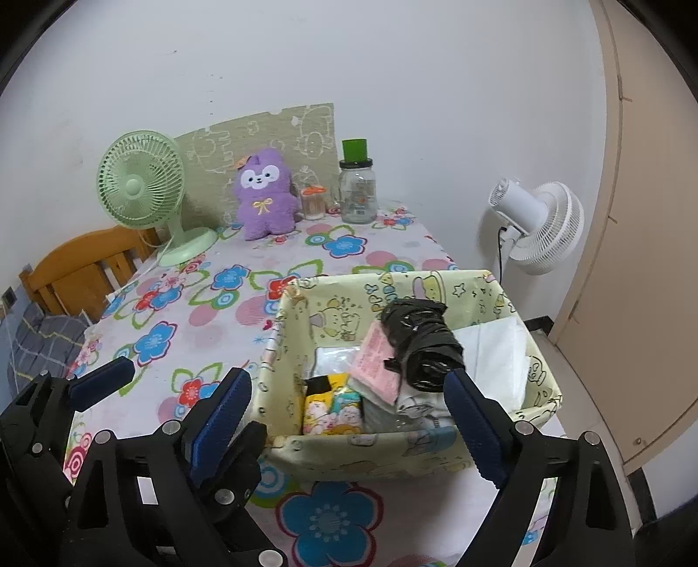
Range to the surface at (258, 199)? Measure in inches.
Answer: about 20.9 inches
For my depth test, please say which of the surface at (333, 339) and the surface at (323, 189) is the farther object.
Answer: the surface at (323, 189)
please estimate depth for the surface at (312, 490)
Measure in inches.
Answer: about 7.1 inches
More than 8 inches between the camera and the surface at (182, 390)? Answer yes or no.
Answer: yes
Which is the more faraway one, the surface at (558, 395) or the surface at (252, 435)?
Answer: the surface at (558, 395)
